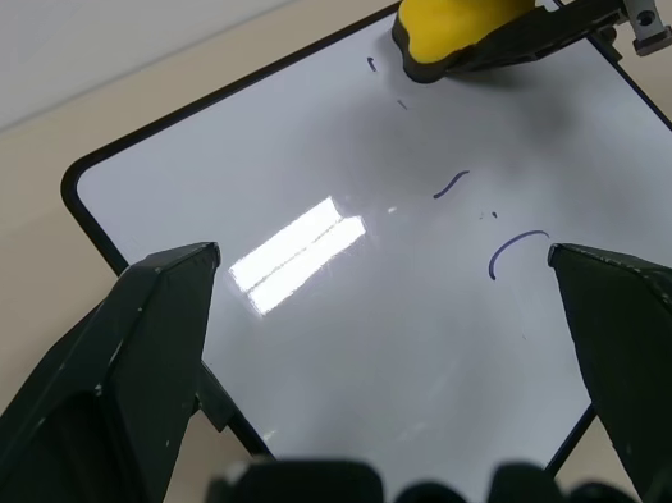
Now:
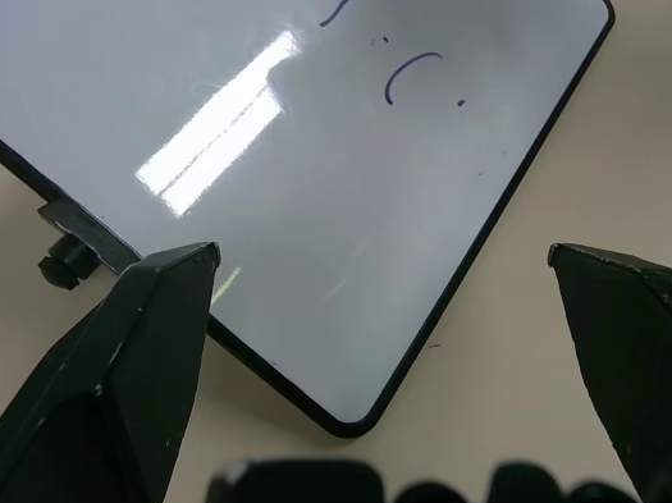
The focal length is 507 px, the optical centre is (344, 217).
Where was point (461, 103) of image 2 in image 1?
hidden
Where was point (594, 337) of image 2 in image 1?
on the gripper
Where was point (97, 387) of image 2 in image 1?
on the gripper
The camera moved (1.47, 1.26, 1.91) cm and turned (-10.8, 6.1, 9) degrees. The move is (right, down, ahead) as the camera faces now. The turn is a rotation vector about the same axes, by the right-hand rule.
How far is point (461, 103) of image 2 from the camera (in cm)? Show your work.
Same point in image 1: hidden, so can't triangulate
Depth ~ 22.7 cm
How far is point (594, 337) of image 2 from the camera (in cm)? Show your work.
Same point in image 1: it moves with the camera, so can't triangulate
Depth ~ 8.6 cm
